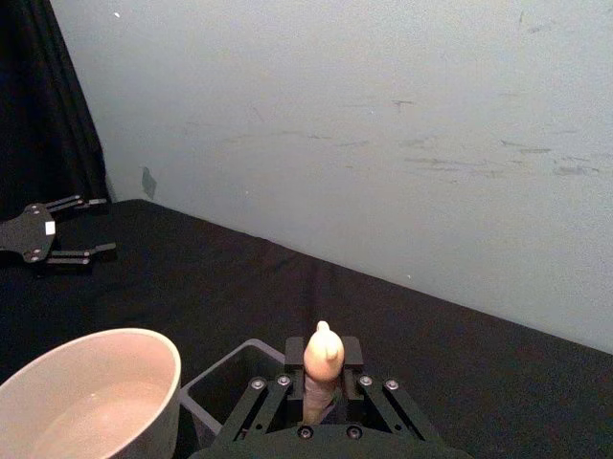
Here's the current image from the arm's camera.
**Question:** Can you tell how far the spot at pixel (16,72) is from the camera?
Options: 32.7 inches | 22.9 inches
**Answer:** 32.7 inches

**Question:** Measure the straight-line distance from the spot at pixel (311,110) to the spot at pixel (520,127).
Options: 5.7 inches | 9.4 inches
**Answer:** 9.4 inches

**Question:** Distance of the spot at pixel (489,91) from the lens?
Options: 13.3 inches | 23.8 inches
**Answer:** 13.3 inches

